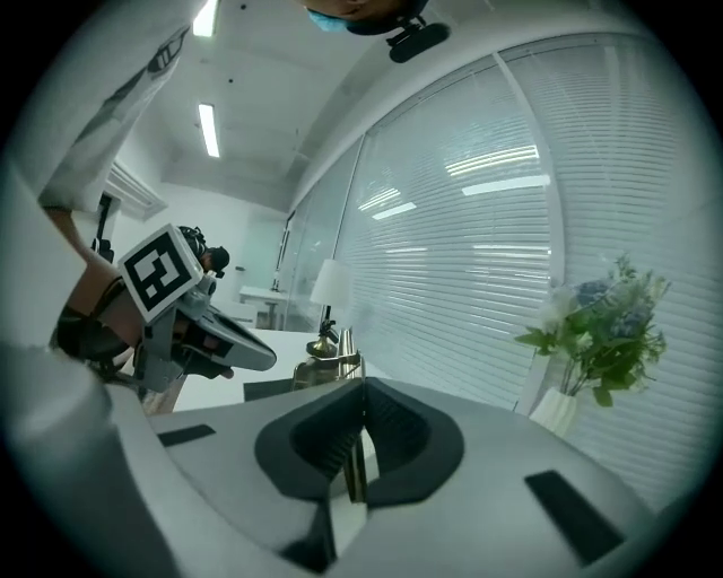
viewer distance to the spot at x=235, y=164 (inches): 107.7
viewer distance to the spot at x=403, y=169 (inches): 29.3
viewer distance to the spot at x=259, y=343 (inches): 7.4
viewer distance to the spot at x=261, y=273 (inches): 133.1
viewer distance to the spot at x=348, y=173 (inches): 50.9
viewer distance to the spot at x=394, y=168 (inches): 31.5
